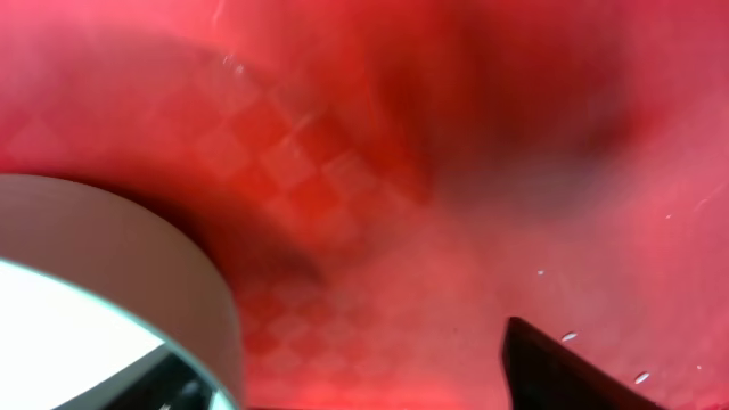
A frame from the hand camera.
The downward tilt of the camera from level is 62 degrees.
